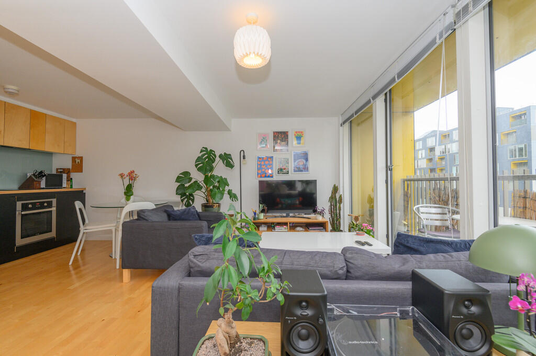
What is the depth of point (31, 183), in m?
3.56
